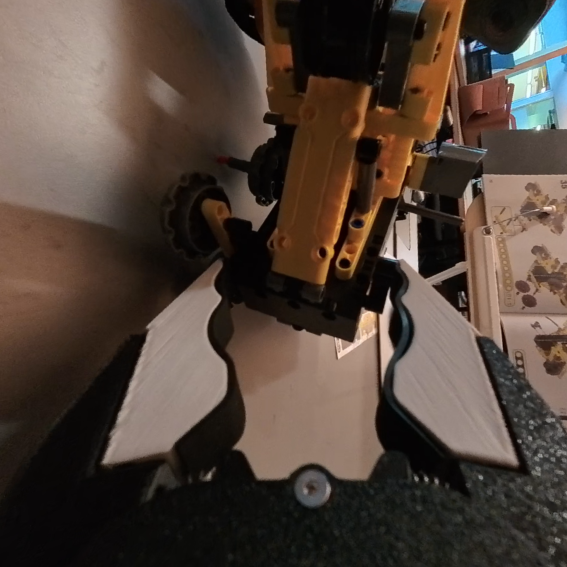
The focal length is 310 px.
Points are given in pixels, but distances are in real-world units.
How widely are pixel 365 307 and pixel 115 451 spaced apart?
0.096m

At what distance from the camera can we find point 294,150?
0.373 feet

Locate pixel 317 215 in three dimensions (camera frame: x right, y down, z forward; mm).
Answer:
(13, -25, 114)

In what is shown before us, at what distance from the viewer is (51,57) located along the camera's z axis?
0.455 feet

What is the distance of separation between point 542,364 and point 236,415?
1.188 feet

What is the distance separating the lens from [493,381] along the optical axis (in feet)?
0.230

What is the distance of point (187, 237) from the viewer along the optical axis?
0.450 feet

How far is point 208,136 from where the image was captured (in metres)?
0.202

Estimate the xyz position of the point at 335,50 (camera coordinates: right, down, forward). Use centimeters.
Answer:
(1.6, -6.9, 9.3)

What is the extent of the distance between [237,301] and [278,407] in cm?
11.6

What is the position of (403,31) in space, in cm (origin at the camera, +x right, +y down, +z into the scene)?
(3.5, -7.2, 8.7)

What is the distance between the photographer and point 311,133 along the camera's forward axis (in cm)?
11.1

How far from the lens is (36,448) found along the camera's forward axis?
0.397 feet

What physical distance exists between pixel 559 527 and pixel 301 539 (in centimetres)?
4.2

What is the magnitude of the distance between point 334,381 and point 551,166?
39.5cm

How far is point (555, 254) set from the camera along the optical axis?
32.9 centimetres

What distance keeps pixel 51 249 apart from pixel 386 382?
0.437 ft

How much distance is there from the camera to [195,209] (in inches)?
5.41
